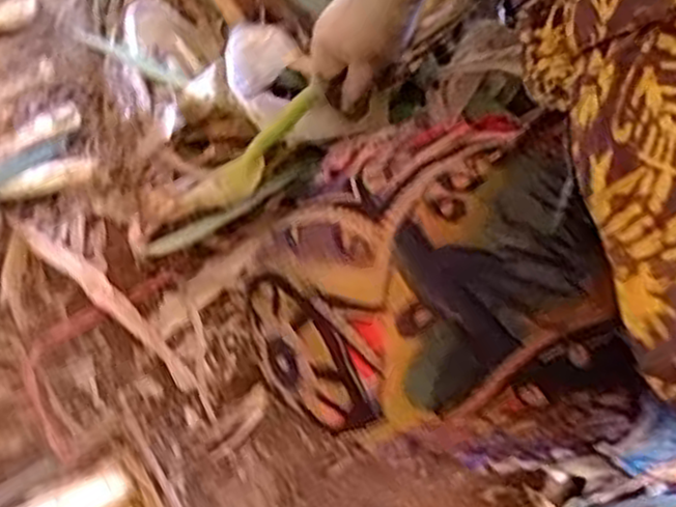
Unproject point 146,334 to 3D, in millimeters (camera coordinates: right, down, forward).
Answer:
(-168, 71, 693)

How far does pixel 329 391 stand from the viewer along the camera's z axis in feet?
1.005

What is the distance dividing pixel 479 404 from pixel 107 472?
13.74 inches

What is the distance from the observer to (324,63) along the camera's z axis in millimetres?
635

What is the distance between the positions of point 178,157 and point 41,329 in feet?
0.640

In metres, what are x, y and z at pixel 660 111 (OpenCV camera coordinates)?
(0.108, -0.048, 0.287)

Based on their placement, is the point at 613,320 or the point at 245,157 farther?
the point at 245,157

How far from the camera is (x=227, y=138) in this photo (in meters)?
0.729

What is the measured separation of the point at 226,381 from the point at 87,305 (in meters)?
0.139

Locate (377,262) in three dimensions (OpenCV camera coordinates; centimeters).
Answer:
(1.4, 0.3, 29.3)

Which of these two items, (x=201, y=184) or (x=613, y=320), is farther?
(x=201, y=184)

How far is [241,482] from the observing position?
2.213 feet

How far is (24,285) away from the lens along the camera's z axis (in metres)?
0.678

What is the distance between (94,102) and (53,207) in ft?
0.340

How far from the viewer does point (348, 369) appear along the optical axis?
297 mm

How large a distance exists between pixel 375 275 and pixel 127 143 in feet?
1.622

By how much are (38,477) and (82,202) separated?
26.1 centimetres

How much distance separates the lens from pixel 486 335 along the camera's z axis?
29.5 cm

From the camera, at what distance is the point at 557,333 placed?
30.4cm

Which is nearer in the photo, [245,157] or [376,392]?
[376,392]

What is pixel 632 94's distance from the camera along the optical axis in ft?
0.987
